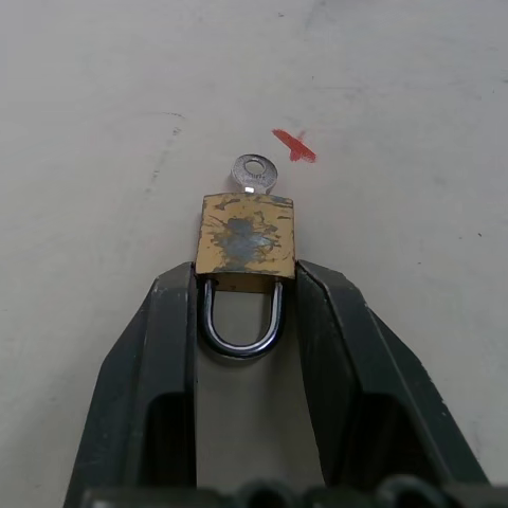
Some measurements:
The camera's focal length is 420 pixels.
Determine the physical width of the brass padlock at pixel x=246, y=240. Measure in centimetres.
2.2 centimetres.
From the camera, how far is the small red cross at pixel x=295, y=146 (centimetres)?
11.9 centimetres.
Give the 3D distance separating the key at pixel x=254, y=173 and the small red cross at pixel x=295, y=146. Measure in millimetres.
18 millimetres.
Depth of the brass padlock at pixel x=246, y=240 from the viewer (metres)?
0.095 metres.
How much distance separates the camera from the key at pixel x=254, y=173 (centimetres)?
11.0 centimetres.
